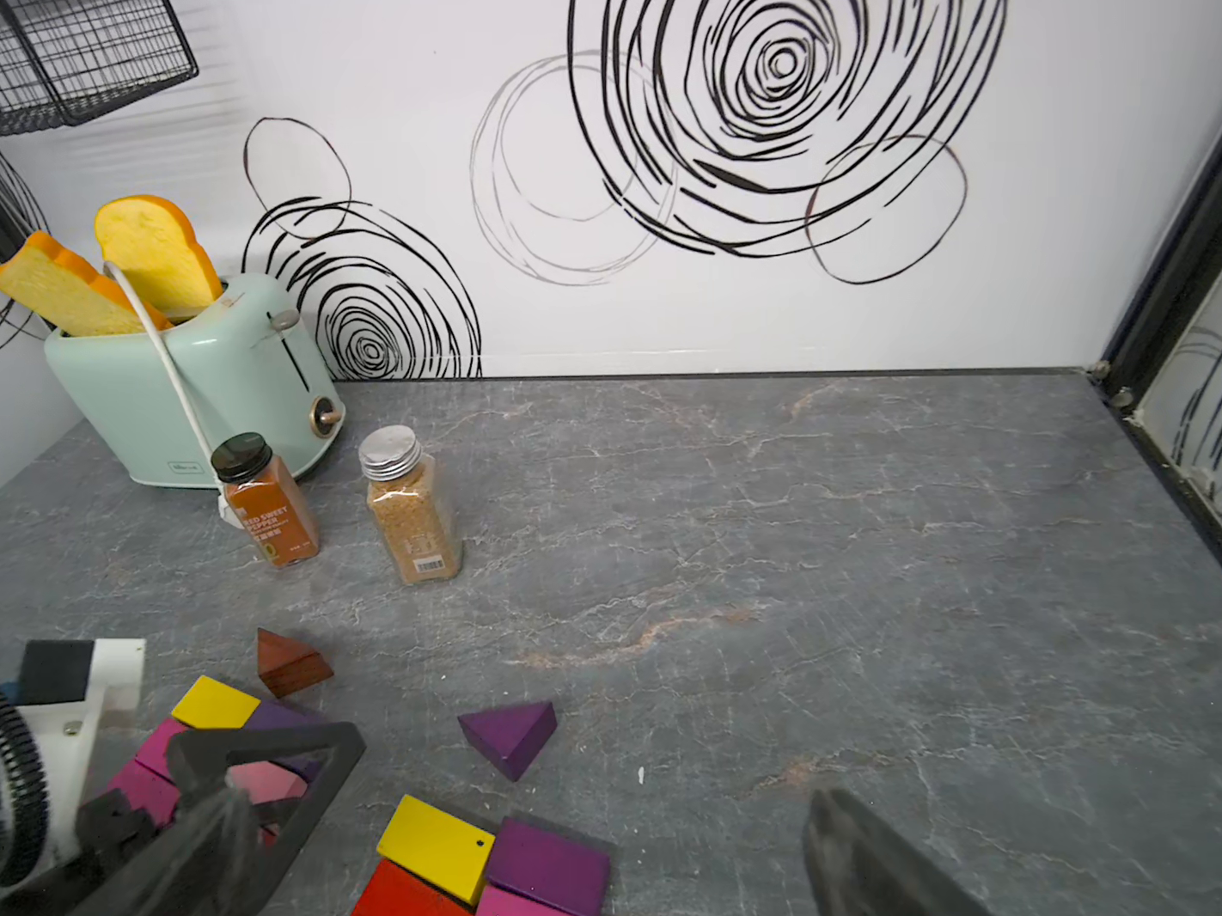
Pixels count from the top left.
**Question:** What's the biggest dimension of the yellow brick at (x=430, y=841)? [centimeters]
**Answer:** 5.8cm

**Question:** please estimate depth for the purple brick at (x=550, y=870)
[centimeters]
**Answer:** 29.4cm

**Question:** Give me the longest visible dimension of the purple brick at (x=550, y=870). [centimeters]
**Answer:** 6.1cm

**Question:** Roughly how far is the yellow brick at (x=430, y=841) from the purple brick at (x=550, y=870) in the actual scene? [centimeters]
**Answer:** 6.7cm

